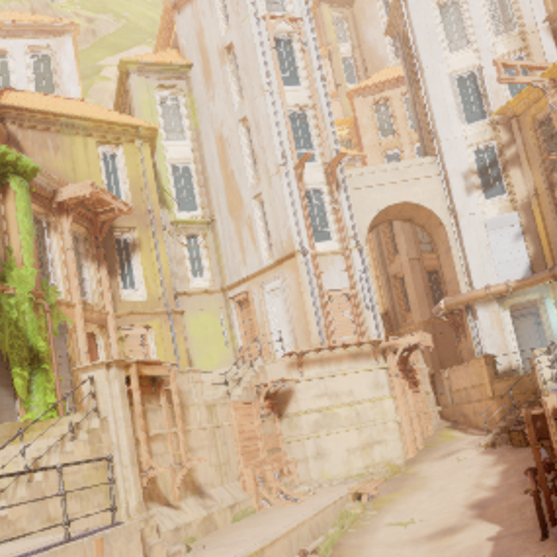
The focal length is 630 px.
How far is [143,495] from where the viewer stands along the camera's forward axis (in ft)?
48.1

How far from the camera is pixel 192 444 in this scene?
57.0 feet

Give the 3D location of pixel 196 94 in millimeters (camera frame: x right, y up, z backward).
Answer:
(-4110, 9373, -33973)

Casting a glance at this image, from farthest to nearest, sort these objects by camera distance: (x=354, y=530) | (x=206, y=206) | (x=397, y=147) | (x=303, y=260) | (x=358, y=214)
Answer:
(x=397, y=147), (x=206, y=206), (x=358, y=214), (x=303, y=260), (x=354, y=530)

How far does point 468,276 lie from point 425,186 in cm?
486

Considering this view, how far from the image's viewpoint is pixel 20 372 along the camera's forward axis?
19046 millimetres

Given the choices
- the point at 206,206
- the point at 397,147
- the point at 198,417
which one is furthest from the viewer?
the point at 397,147

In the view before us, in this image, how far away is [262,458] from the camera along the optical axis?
20986mm

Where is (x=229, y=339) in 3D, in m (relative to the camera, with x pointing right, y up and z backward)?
(-2.30, -3.09, -30.82)

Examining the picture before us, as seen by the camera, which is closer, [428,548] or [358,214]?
[428,548]

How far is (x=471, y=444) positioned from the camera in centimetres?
2365

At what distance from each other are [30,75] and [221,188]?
14285 millimetres

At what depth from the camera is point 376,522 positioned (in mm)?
17408

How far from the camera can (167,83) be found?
34.1m

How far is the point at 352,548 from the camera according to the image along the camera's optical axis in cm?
1568

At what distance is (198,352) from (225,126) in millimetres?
11247

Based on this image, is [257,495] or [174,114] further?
[174,114]

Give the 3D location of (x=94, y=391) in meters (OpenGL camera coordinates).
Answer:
(-4.04, -2.58, -14.09)

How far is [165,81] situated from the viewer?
34127mm

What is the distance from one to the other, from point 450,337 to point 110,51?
38.6 meters

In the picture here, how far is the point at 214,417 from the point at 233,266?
13151 mm

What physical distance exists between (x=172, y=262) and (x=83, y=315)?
8367mm

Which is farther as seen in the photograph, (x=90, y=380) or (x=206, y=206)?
(x=206, y=206)
